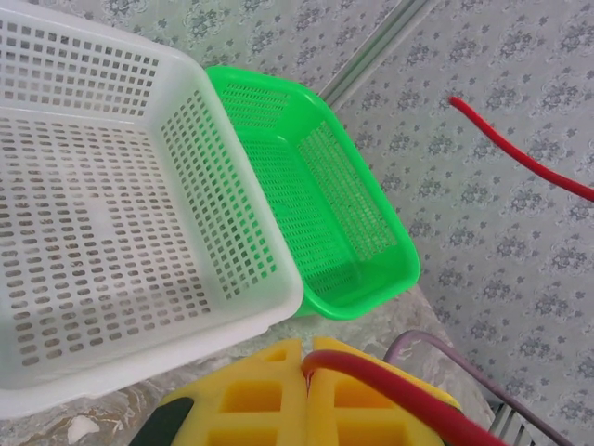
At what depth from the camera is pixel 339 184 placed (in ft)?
2.026

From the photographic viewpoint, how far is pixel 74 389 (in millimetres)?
209

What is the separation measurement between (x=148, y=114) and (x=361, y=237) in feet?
1.190

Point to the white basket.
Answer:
(111,214)

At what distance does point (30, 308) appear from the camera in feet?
0.977

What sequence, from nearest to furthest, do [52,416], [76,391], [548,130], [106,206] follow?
[76,391], [52,416], [106,206], [548,130]

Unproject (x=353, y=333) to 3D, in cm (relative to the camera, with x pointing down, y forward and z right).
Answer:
(15.8, 52.5, 7.4)

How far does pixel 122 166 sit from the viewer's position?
0.424 meters

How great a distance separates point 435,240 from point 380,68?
0.380 m

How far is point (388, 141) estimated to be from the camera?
783 millimetres

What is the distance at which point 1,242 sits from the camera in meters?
0.309

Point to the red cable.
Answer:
(399,386)

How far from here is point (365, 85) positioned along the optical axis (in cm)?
80.1

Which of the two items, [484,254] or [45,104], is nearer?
[45,104]

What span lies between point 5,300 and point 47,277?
0.113 ft

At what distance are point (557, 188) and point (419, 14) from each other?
1.336 ft

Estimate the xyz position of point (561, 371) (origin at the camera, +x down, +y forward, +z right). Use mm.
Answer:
(254, 620, 448)

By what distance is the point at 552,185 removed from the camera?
598 mm

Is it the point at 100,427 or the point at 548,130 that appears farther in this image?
the point at 548,130
